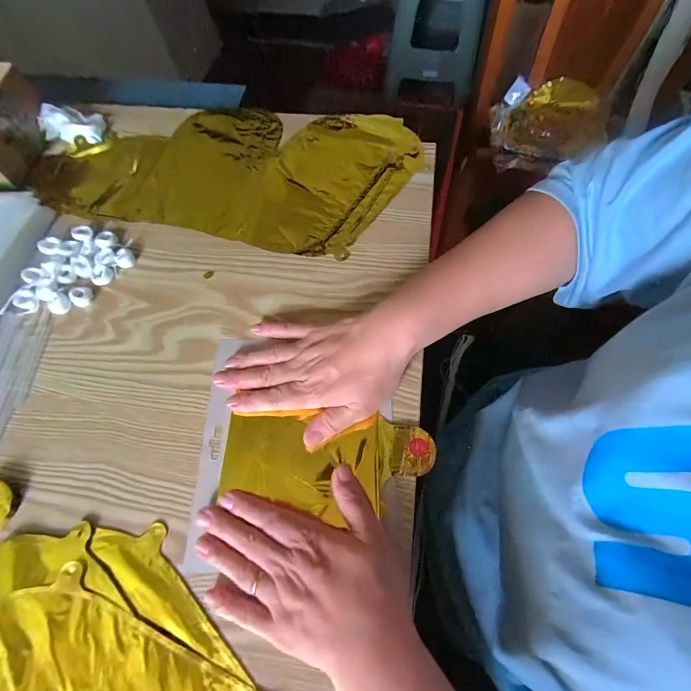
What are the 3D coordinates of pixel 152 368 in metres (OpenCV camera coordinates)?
(-0.185, 0.022, 0.340)

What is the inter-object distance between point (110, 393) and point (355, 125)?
0.414 meters

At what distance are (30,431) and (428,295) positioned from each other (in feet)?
1.214

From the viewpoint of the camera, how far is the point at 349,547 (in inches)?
9.58

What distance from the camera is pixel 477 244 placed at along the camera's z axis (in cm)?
28.5

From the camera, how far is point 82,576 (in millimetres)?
272

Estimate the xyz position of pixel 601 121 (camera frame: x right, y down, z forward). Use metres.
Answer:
(0.612, -0.536, 0.852)

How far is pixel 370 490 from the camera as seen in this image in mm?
285

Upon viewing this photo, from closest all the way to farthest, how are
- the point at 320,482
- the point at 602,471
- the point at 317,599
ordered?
the point at 602,471
the point at 317,599
the point at 320,482

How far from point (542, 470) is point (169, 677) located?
295 millimetres

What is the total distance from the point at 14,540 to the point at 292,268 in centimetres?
32.8

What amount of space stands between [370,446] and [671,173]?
0.900 ft

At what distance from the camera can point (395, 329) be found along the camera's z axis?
0.282 m

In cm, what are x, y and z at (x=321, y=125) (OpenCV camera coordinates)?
(-3.0, -27.8, 45.1)

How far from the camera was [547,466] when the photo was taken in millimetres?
240

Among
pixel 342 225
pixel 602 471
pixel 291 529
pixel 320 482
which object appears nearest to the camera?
pixel 602 471

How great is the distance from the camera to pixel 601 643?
168 mm

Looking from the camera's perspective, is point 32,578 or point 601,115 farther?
point 601,115

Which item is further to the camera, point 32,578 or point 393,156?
point 393,156

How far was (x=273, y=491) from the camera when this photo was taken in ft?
0.950

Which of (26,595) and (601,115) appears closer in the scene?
(26,595)

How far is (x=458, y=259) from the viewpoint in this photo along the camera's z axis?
284mm

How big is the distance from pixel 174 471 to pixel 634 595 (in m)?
0.310
